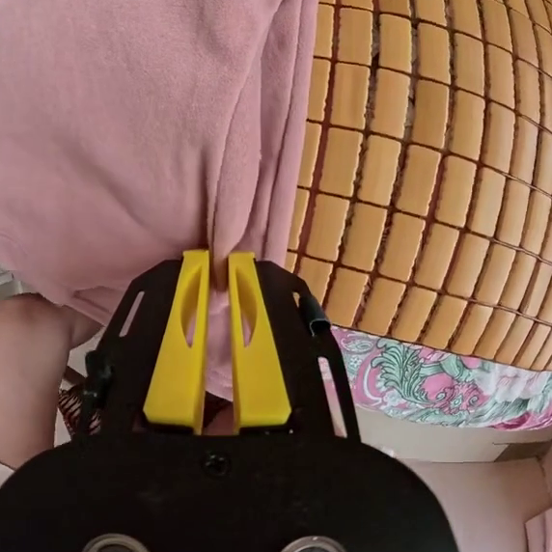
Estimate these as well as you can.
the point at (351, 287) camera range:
20.6 cm
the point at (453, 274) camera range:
18.7 cm
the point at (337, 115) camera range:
16.6 cm
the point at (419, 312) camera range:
20.3 cm
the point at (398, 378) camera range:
23.3 cm
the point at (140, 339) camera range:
7.2 cm
